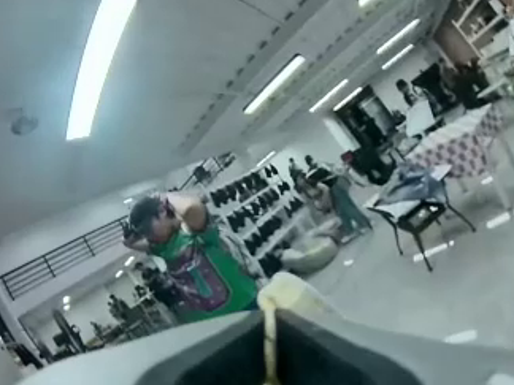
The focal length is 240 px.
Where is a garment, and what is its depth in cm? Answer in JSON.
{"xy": [213, 285], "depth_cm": 111.7}
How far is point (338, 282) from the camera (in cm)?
260.2
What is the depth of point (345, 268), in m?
2.83
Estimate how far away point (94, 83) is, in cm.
125.3
